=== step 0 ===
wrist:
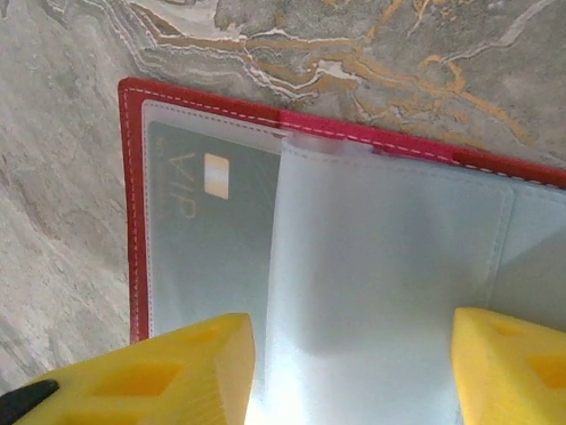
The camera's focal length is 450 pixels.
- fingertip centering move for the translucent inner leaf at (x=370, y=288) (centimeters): 0.4 to the right, 0.5 up
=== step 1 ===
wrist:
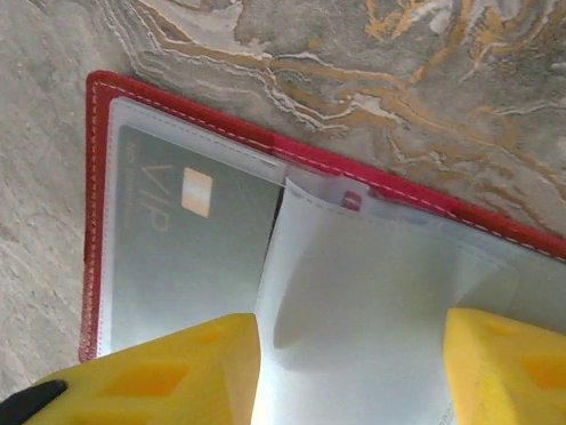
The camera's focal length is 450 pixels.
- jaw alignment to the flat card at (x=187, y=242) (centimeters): 4.3 to the left, 0.4 up
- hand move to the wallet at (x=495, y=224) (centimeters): 2.8 to the right, 2.3 up, 0.6 forward
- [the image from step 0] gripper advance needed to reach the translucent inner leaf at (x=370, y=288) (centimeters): 0.7
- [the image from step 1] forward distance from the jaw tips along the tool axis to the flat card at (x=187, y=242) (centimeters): 2.7
